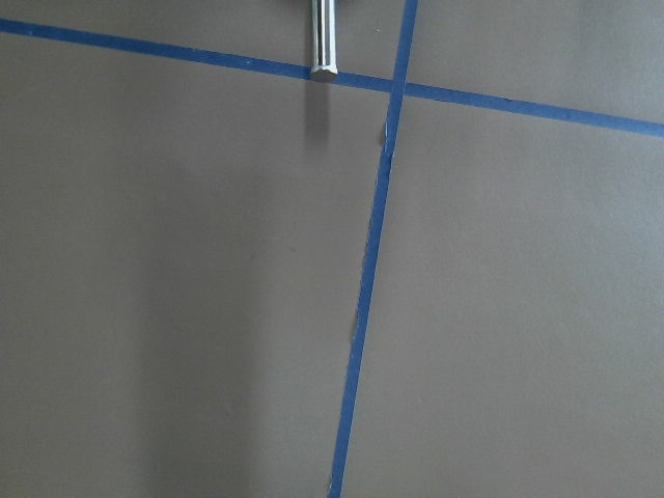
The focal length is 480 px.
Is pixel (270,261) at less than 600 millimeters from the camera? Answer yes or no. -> yes
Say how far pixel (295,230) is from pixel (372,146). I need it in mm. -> around 91 millimeters
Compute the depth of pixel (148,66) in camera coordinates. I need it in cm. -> around 37.2 centimeters
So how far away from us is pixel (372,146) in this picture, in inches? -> around 14.9 inches
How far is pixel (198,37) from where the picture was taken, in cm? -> around 37.3 centimeters
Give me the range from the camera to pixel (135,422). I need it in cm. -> around 37.8 centimeters
